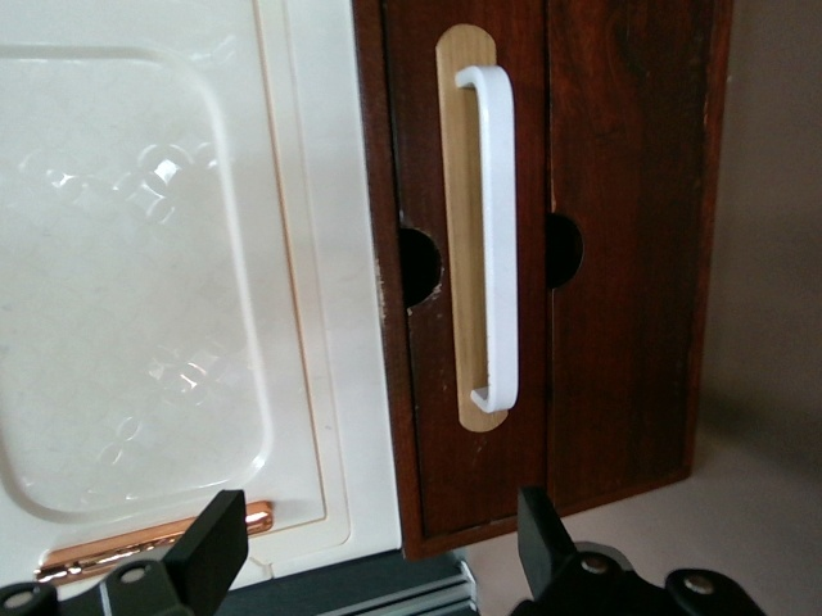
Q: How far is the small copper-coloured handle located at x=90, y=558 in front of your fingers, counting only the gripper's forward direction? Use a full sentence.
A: To be level with the small copper-coloured handle located at x=90, y=558, the gripper must still advance 6.2 centimetres.
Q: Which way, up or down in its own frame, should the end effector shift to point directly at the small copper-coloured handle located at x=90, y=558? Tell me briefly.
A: Move down.
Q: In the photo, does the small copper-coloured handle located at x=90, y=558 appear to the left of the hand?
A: yes
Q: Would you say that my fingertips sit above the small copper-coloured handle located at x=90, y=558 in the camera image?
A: Yes.
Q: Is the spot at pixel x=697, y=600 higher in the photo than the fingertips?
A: No.
